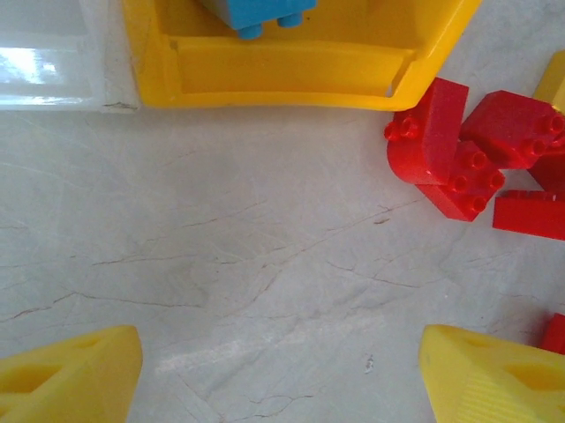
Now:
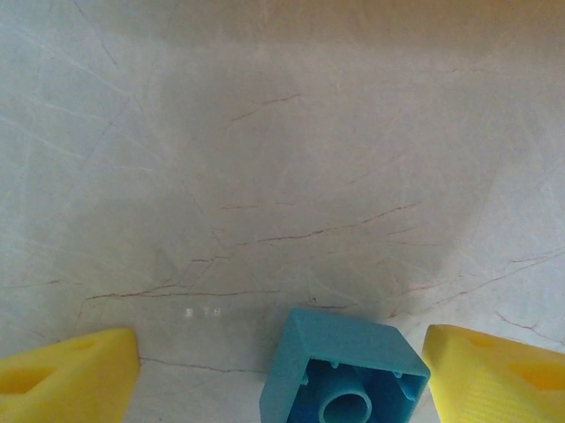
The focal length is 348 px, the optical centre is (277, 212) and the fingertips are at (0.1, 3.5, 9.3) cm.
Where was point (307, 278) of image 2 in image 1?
[211, 246]
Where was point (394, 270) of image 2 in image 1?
[260, 239]
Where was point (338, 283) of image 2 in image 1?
[229, 248]
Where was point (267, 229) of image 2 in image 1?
[186, 220]
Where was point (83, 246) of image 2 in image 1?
[88, 236]
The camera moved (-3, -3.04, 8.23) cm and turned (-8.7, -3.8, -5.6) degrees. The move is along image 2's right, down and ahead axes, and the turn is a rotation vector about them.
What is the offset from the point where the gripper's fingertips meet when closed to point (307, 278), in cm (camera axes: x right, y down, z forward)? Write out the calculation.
Match in image 1: (211, 246)
Lens distortion: small
With the camera's turn undone = (211, 246) rotated by (8.7, 3.8, 5.6) degrees = (234, 188)
Disparity in y = 188 - 278 = -90 px
Pixels from centre = 188 - 212 = -24 px
Depth = (focal length * move down - pixels from centre * move ahead) / disparity = (348 * (-3.04) - (-24) * 8.23) / (-90) = (-1057.92 - (-197.52)) / (-90) = -860.4 / (-90) = 9.6 cm
Right of the camera = (x - centre x) * depth / focal length = (307 - 277) * 9.6 / 348 = 0.8 cm
Down from the camera = (y - centre y) * depth / focal length = (278 - 212) * 9.6 / 348 = 1.8 cm
From the fingertips = (right, down, depth) - fingertips = (0.8, 1.8, 9.6) - (0.1, 3.5, 9.3) = (0.7, -1.7, 0.3) cm
Between the fingers? maybe
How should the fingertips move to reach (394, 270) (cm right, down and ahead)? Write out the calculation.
Match in image 1: (260, 239)
Lens distortion: small
With the camera's turn undone = (260, 239) rotated by (8.7, 3.8, 5.6) degrees = (283, 185)
Disparity in x = 283 - 394 = -111 px
Pixels from centre = 283 - 277 = 6 px
Depth = (focal length * move right - pixels from centre * move ahead) / disparity = (348 * (-3) - 6 * 8.23) / (-111) = (-1044 - 49.38) / (-111) = -1093.38 / (-111) = 9.9 cm
Right of the camera = (x - centre x) * depth / focal length = (394 - 277) * 9.9 / 348 = 3.3 cm
Down from the camera = (y - centre y) * depth / focal length = (270 - 212) * 9.9 / 348 = 1.7 cm
From the fingertips = (right, down, depth) - fingertips = (3.3, 1.7, 9.9) - (0.1, 3.5, 9.3) = (3.2, -1.8, 0.6) cm
Between the fingers? maybe
